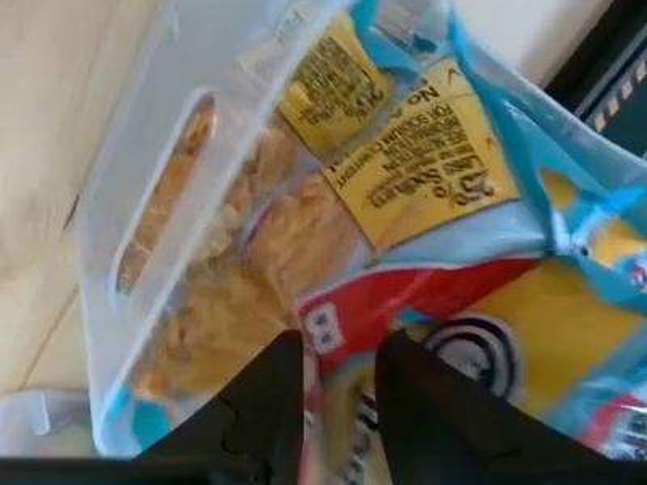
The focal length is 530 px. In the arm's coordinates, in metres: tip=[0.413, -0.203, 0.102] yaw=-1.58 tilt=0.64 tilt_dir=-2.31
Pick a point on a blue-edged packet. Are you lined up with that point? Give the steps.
Blue-edged packet: at (479, 359)
Going straight down, the gripper lands at: (344, 353)
Gap right in the image ≈ 0.020 m
Gap up in the image ≈ 0.004 m
Image right, in the arm's axes = (cos(yaw), sin(yaw)) = (cos(-1.58), sin(-1.58)) = (-0.009, -1.000)
Image up, in the arm's axes = (-sin(yaw), cos(yaw)) = (1.000, -0.009)
Move = gap right · image right + gap up · image up = 0.020 · (-0.009, -1.000) + 0.004 · (1.000, -0.009) = (0.004, -0.020) m
Goal = tip + move = (0.413, -0.203) + (0.004, -0.020) = (0.417, -0.223) m
Distance to move = √(0.004² + (-0.020)²) = 0.02040 m
Lined up (within 0.02 m)? 0.02040 ≥ 0.02, so no
